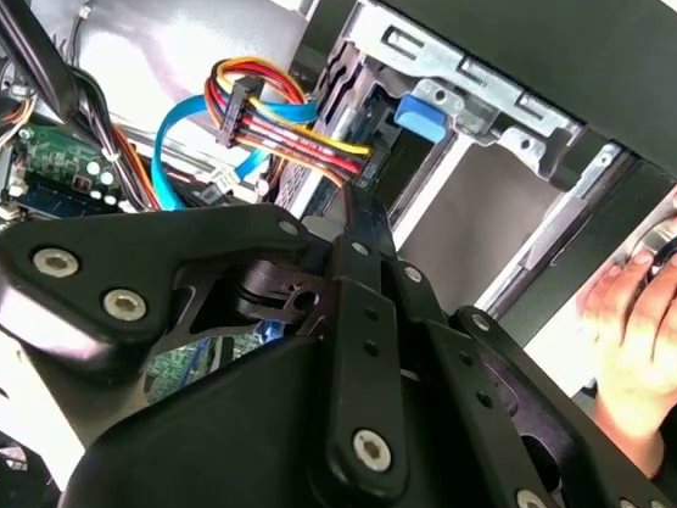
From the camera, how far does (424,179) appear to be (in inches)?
6.99

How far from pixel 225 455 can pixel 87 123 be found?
0.222 meters

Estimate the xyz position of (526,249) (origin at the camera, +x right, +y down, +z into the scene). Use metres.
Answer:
(0.069, -0.002, 0.180)

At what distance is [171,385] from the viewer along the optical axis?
1.341 feet

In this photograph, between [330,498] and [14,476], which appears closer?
[330,498]

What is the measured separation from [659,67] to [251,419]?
0.151 m

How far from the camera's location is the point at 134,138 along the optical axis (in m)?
0.310

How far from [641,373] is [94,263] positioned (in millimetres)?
438

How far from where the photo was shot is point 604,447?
94mm

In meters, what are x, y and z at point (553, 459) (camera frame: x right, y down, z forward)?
(0.044, 0.042, 0.099)

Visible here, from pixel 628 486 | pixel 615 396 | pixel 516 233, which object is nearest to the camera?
pixel 628 486

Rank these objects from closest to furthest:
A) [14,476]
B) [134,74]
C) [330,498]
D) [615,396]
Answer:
[330,498] < [134,74] < [14,476] < [615,396]

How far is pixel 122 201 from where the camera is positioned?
12.10 inches

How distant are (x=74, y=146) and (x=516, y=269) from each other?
0.268 m

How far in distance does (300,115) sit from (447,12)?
87 millimetres

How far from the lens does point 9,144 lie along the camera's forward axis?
11.26 inches

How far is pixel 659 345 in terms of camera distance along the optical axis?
1.222 ft

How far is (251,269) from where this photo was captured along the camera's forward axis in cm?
10.7

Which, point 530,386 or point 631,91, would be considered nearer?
point 530,386

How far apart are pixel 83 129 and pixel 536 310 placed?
22.2 cm

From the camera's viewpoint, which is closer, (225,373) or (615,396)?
(225,373)

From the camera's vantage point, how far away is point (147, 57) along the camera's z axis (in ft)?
0.940

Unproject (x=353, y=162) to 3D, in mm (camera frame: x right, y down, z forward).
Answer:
(5, -31, 164)
